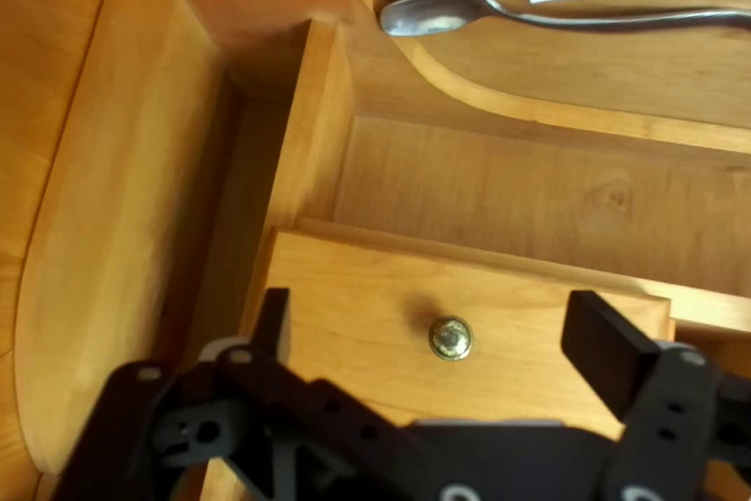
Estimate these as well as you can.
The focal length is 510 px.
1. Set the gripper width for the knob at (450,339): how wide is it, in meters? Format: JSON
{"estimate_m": 0.020}
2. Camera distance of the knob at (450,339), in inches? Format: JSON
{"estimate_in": 9.4}
